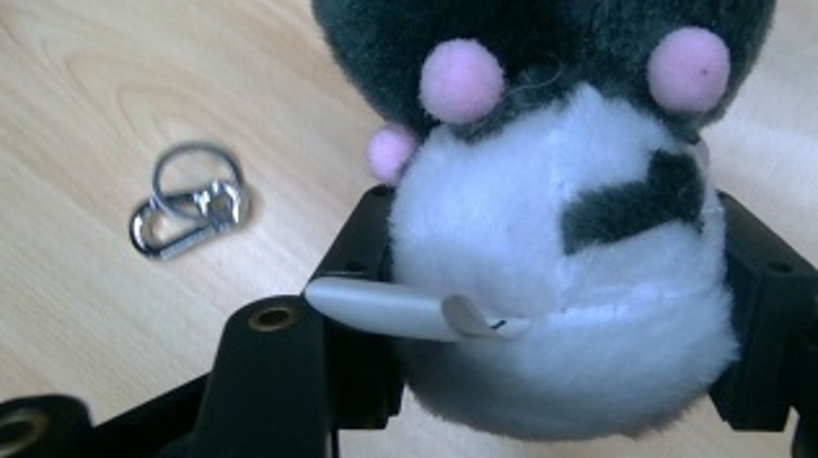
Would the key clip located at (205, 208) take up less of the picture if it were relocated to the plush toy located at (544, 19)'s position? No.
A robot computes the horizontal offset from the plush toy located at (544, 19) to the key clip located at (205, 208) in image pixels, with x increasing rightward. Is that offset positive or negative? Negative.
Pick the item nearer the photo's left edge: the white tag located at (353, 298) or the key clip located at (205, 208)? The key clip.
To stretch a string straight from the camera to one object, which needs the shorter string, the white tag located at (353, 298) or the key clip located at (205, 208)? The white tag.
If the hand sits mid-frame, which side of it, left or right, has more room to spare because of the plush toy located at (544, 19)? Left.
